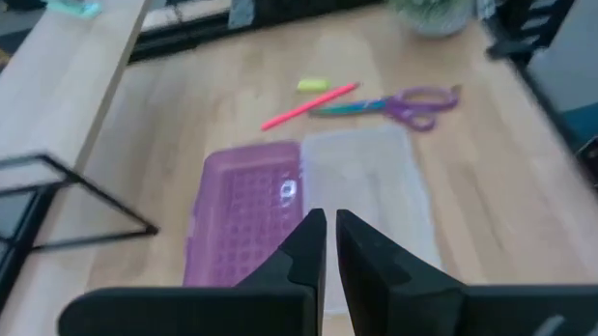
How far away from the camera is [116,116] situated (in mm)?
571

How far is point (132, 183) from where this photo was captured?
47.3cm

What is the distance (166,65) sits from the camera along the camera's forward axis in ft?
2.052

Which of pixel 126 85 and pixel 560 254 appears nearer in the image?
pixel 560 254

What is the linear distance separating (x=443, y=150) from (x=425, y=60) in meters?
0.174

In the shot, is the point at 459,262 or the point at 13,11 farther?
the point at 13,11

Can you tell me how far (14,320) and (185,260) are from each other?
24.1 centimetres

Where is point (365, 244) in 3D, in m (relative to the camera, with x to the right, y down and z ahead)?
(0.016, 0.019, 0.077)

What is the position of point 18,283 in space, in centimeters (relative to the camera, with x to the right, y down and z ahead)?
(-37.2, 15.4, 41.6)

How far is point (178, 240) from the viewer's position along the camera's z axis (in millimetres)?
402

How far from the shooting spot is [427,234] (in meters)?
0.324

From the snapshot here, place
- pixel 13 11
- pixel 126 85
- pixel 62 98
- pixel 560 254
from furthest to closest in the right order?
1. pixel 13 11
2. pixel 126 85
3. pixel 62 98
4. pixel 560 254

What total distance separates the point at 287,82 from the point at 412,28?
0.222m

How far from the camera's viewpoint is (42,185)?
0.984 ft

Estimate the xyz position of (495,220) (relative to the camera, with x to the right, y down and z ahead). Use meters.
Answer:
(0.212, 0.057, 0.333)

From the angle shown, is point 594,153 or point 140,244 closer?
point 594,153

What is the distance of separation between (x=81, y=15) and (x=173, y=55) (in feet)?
0.585

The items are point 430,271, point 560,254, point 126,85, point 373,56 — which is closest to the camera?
point 430,271

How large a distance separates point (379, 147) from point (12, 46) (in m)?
3.347

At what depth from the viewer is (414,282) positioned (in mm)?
59

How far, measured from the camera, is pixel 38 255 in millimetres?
434

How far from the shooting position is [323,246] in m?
0.078

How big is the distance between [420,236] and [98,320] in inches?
13.57
